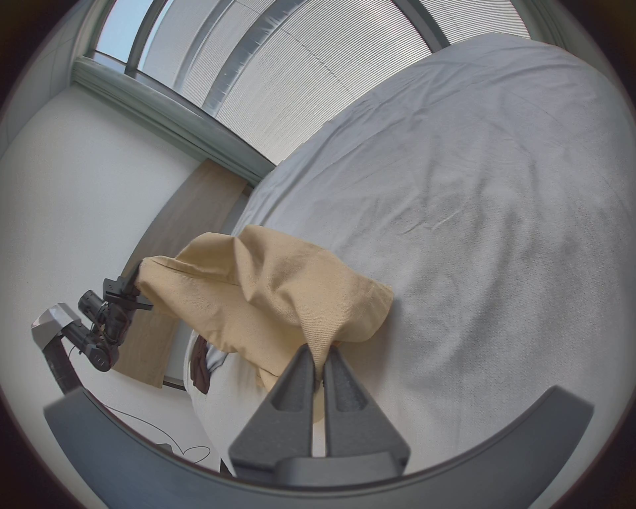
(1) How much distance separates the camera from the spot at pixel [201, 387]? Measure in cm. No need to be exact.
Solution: about 36 cm
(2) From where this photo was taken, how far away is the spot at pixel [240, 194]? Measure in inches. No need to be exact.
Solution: about 48 in
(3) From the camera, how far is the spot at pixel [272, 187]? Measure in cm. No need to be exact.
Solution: about 86 cm
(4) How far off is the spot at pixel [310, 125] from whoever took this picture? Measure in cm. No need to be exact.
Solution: about 98 cm
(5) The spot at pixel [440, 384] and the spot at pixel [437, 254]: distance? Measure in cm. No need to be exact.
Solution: about 12 cm
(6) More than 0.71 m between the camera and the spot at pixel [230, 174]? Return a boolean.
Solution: true
